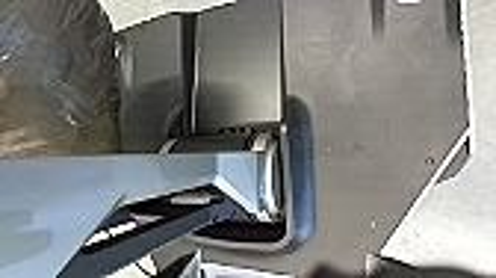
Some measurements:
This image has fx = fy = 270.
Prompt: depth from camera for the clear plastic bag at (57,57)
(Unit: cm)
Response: about 26 centimeters

